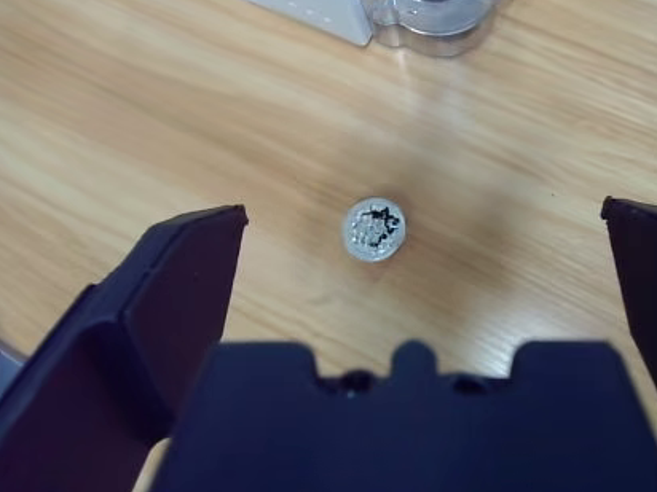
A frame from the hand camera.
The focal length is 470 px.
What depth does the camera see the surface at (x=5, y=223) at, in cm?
~34.7 centimeters

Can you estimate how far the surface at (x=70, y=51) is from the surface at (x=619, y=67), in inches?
~14.0 inches

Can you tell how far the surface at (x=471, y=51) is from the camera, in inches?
~10.8 inches

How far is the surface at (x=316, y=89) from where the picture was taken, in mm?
~299 millimeters

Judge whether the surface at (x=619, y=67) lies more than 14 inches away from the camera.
No

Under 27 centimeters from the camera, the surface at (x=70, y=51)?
No

